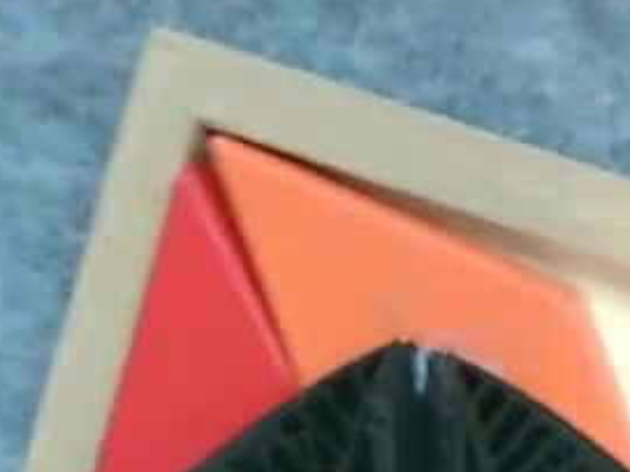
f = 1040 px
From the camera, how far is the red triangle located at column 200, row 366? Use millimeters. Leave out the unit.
131

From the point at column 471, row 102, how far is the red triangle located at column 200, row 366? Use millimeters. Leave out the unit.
46

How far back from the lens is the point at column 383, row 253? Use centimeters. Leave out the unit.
12.2

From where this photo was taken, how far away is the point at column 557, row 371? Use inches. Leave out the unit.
4.6

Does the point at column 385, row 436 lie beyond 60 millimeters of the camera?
yes

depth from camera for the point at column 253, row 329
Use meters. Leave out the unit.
0.128

